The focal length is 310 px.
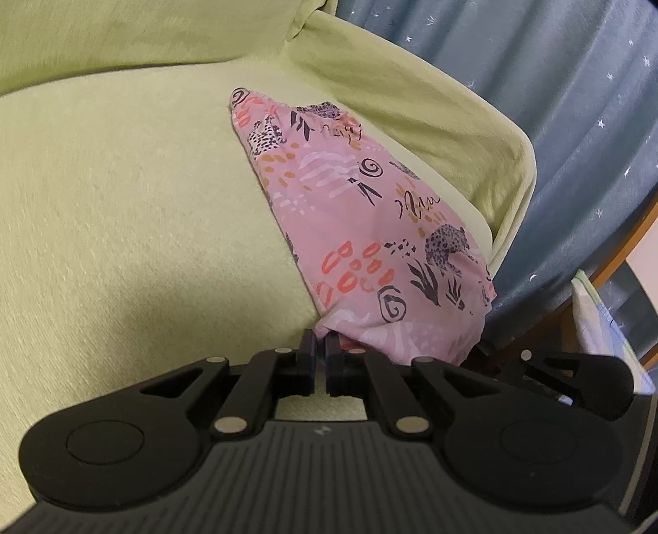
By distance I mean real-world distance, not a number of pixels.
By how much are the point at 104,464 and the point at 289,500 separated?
38mm

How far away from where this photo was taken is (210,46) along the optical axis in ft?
1.352

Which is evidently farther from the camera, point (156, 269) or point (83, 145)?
point (83, 145)

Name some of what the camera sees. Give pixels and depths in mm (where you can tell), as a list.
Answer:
- yellow-green sofa seat (119, 225): 158 mm
- blue starred curtain (536, 79): 477 mm
- pink printed garment (370, 212)

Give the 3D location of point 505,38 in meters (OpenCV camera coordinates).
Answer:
(0.410, -0.527, 0.482)

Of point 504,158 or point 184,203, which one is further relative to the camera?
point 504,158

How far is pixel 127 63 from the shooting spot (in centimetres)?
30.0

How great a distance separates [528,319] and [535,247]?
230 mm

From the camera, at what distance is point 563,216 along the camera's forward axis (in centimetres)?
59.7

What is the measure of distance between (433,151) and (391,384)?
0.588 m

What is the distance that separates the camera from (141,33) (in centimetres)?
28.1

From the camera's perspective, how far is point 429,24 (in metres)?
0.585

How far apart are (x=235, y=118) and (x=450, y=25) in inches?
25.30

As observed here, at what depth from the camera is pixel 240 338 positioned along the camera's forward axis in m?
0.156

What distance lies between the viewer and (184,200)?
0.198 metres

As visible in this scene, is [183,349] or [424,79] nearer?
[183,349]

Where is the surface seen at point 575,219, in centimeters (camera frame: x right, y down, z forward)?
(59.2, -11.5, 57.0)

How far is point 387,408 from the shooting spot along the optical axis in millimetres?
67
